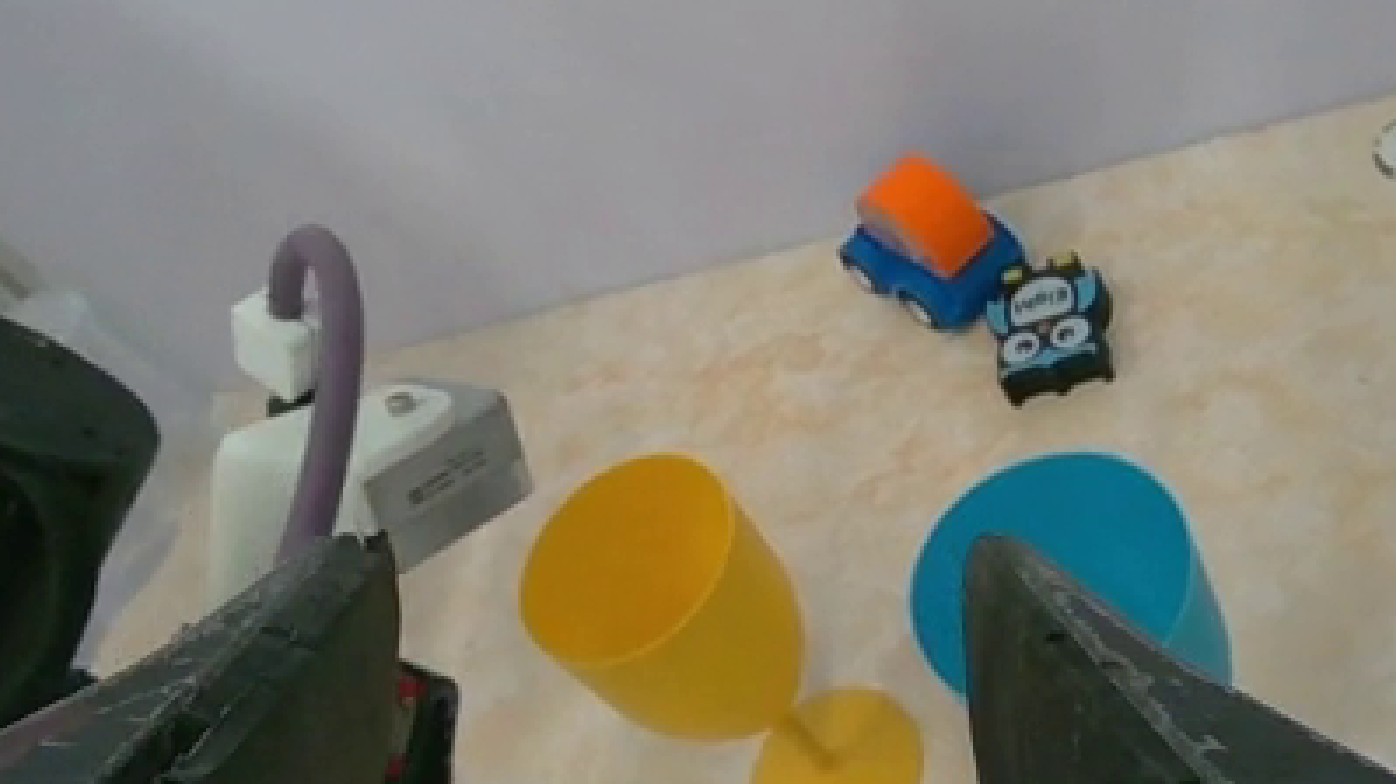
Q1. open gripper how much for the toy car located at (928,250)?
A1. About 78mm.

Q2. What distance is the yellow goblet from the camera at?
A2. 537mm from the camera.

